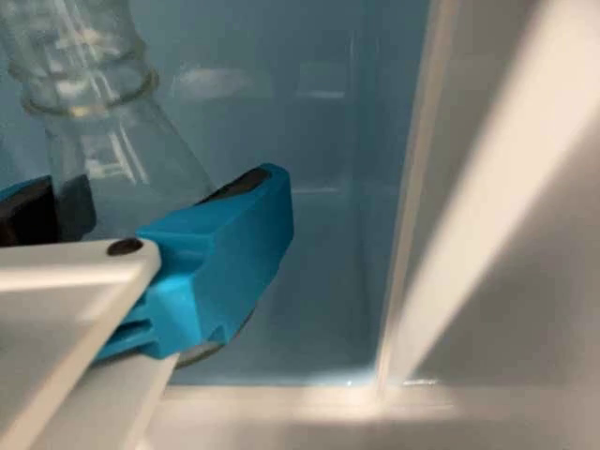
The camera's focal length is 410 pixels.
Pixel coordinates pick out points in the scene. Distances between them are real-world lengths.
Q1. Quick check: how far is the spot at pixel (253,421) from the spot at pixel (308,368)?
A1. 3.0 centimetres

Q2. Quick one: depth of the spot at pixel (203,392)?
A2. 16.7 centimetres

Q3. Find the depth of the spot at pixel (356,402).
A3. 16.4 centimetres

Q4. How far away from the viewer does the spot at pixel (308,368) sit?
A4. 17.3 centimetres

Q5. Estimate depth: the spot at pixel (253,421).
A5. 16.0 centimetres

